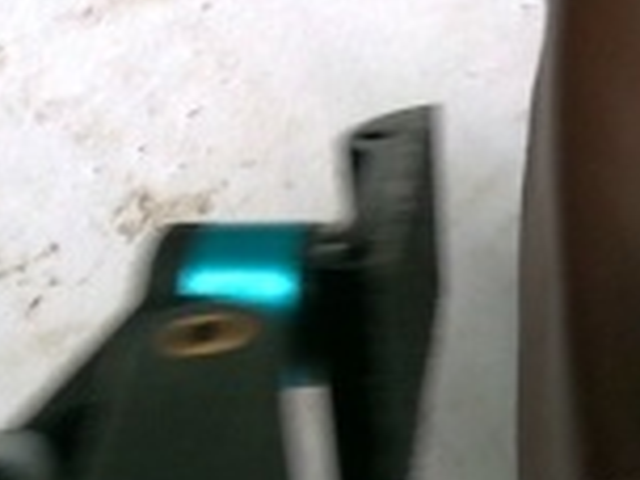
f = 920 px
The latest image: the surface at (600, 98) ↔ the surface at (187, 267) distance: 6.9 cm.
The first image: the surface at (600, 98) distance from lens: 12.8 cm.
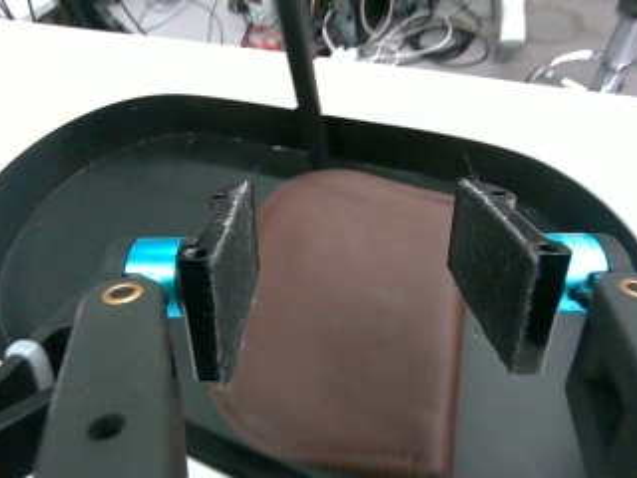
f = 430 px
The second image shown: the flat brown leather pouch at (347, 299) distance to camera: 17.5 cm.
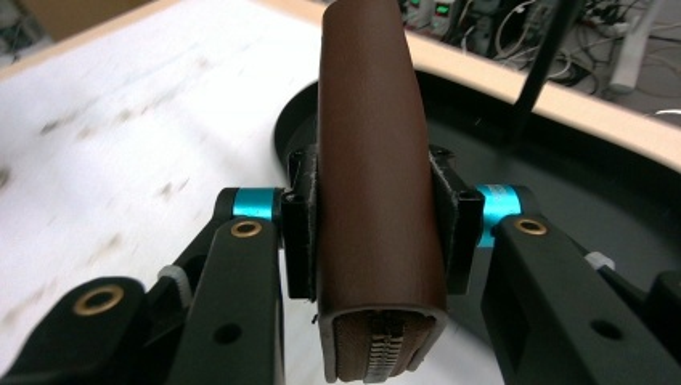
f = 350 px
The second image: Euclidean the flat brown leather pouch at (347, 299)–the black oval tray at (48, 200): 17.7 cm.
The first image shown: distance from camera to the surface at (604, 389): 9.9 cm.
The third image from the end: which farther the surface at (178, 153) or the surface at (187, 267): The surface at (178, 153).
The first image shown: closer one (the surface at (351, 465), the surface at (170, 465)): The surface at (170, 465).
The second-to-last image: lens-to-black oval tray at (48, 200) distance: 23.6 cm.
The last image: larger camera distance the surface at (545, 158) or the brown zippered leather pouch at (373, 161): The surface at (545, 158).
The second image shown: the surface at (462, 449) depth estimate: 14.0 cm.
